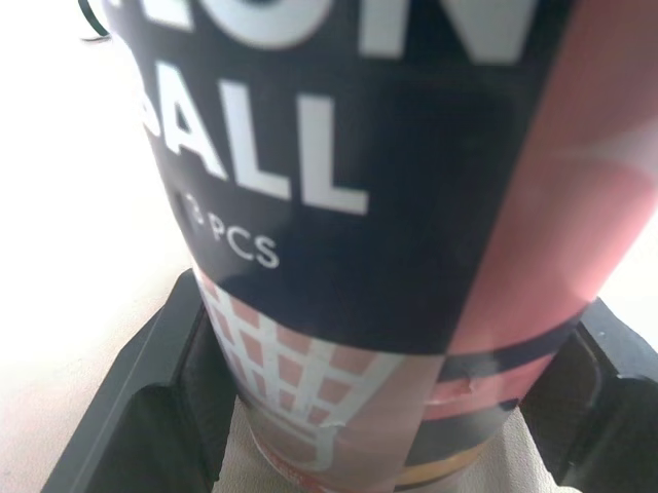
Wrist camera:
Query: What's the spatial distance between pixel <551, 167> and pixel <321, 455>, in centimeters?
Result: about 5.1 cm
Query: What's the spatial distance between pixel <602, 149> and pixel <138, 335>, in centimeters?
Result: about 6.5 cm
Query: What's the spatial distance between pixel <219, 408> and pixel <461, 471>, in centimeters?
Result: about 4.5 cm
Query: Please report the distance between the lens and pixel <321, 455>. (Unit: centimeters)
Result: about 6.2 cm
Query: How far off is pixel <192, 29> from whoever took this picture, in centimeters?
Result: about 3.7 cm
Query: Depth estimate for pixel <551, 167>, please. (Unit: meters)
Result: about 0.038 m
